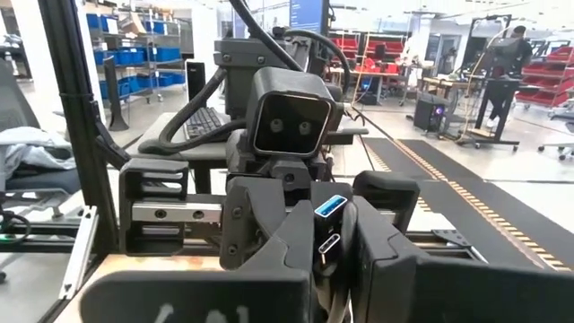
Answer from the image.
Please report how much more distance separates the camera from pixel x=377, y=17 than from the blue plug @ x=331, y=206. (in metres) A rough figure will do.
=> Roughly 4.9 m.
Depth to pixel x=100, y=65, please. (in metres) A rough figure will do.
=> Roughly 4.0 m.
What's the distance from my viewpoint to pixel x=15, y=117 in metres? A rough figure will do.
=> Roughly 1.6 m.
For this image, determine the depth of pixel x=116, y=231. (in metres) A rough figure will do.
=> Roughly 0.6 m.
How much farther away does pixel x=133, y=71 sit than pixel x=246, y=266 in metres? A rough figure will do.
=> Roughly 4.6 m.
